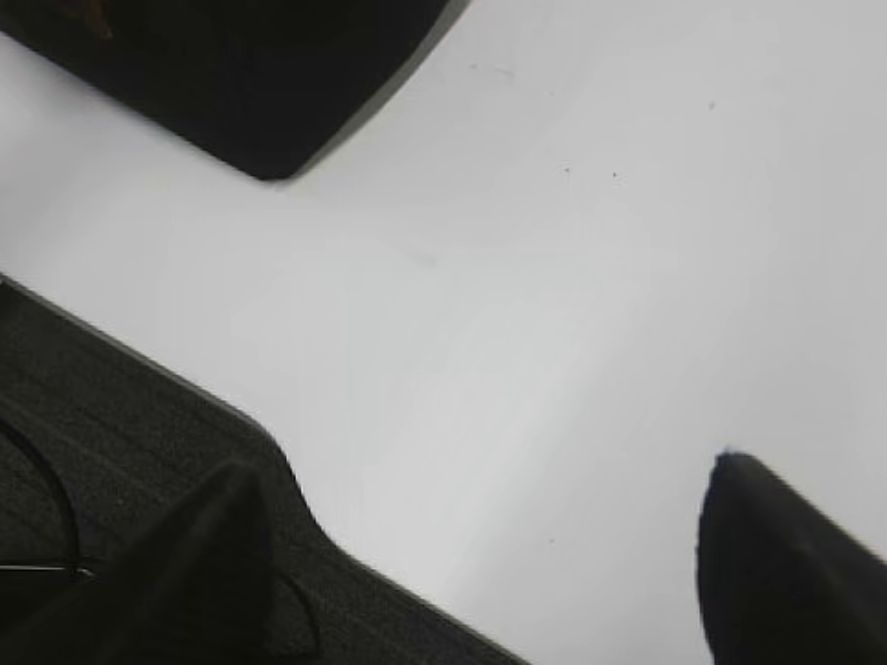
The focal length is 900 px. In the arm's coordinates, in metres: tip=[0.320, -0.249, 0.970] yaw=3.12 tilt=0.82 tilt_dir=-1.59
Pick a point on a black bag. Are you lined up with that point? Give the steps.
Black bag: pixel (256, 32)
Where the gripper would land, going straight down: (481, 647)
Error right in the picture ≈ -0.079 m
Error up in the picture ≈ 0.207 m
Picture right, in the arm's axes = (cos(yaw), sin(yaw)) = (cos(3.12), sin(3.12)) = (-1.000, 0.022)
Picture up, in the arm's axes = (-sin(yaw), cos(yaw)) = (-0.022, -1.000)
Move = error right × picture right + error up × picture up = -0.079 × (-1.000, 0.022) + 0.207 × (-0.022, -1.000) = (0.074, -0.209) m
Target = tip + move = (0.320, -0.249) + (0.074, -0.209) = (0.394, -0.458) m
Distance to move = √(0.074² + (-0.209)²) = 0.222 m
Lined up (within 0.02 m)? 0.222 ≥ 0.02, so no
